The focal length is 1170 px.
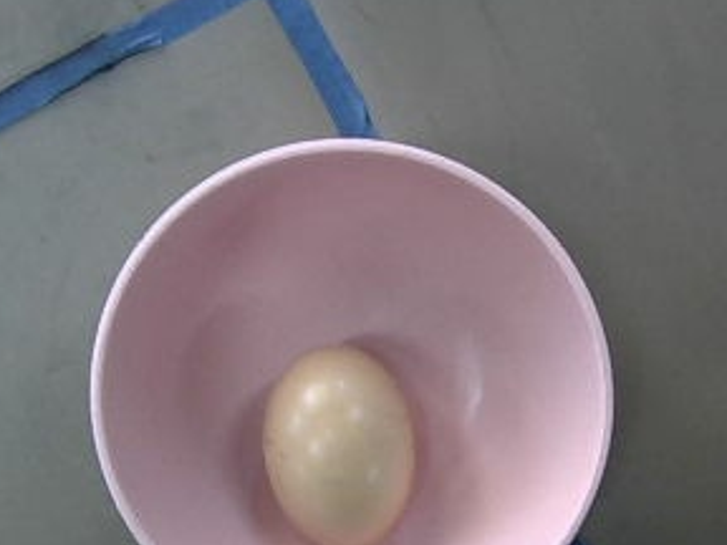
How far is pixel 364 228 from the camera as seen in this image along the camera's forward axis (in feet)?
1.10

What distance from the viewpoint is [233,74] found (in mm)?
353

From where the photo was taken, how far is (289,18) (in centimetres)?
35.1

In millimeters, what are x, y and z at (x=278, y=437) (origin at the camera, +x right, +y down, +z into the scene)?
(-24, 46, 326)

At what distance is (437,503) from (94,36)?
0.17 m

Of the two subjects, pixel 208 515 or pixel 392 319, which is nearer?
pixel 208 515

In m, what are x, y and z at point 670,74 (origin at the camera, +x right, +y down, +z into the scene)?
(0.090, -0.058, 0.345)

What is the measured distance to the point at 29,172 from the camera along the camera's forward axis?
35.9 cm

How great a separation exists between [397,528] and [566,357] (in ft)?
0.25

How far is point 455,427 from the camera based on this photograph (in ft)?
1.14

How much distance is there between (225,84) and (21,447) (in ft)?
0.42

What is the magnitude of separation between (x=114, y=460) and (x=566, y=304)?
125 millimetres

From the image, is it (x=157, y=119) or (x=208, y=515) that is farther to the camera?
(x=157, y=119)

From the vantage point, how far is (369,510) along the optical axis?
1.055 feet

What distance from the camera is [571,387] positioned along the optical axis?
0.31 metres

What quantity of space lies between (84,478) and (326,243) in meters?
0.11

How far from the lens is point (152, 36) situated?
35.4 cm

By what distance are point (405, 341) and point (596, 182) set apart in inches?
2.93

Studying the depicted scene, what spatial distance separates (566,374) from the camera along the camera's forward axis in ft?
1.02

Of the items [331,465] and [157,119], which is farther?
[157,119]

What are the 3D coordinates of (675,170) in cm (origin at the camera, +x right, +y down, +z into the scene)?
(9.3, -3.1, 34.6)
